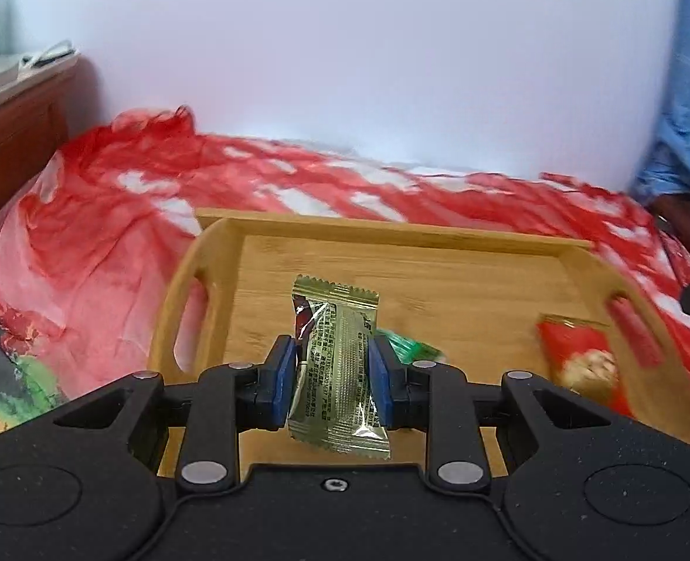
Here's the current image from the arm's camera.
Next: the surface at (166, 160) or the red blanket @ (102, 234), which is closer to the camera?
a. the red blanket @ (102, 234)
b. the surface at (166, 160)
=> a.
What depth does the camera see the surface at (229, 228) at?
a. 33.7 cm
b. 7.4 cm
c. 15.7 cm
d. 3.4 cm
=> a.
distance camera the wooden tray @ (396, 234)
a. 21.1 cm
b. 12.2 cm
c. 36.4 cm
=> c.
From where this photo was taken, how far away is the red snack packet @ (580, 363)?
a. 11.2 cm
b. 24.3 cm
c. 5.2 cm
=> b.
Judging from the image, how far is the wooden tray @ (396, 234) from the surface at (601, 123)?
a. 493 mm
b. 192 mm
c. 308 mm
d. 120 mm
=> a.
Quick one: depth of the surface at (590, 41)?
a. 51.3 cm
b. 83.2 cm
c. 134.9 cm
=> a.
